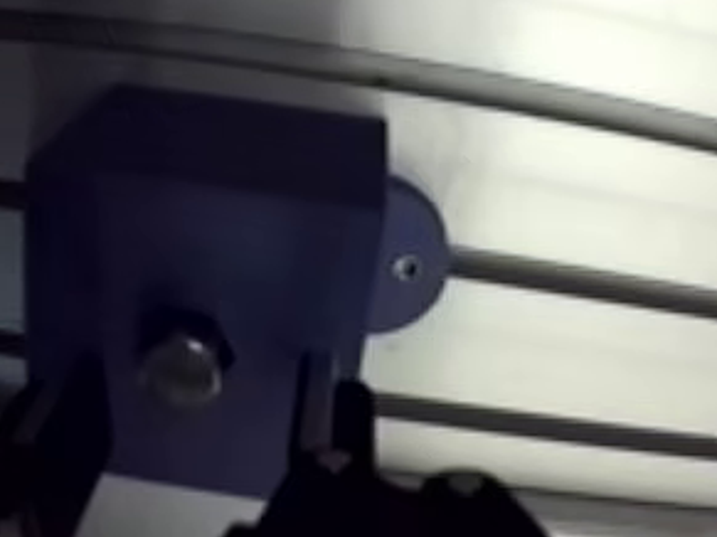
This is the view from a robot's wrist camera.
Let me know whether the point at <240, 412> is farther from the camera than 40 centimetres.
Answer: no
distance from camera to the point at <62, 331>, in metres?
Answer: 0.195
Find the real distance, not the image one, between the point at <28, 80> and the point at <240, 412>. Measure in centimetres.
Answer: 11.5
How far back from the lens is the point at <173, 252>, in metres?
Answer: 0.188
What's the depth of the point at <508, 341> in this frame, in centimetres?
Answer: 27.3
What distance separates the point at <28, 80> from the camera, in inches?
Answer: 9.7
